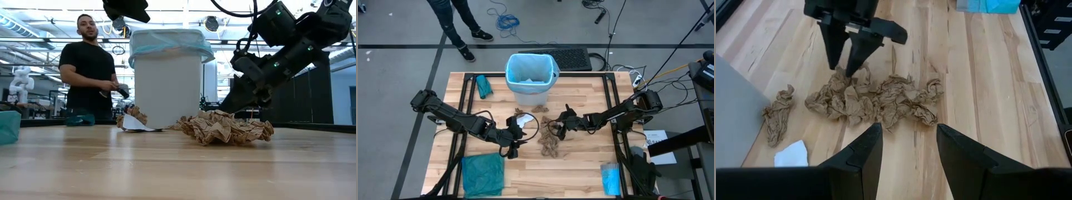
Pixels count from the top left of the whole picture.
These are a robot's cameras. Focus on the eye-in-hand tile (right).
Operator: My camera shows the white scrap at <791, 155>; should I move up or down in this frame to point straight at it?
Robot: down
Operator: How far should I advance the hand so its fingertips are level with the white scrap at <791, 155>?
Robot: roughly 0.138 m
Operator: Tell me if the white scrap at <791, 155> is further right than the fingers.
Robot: no
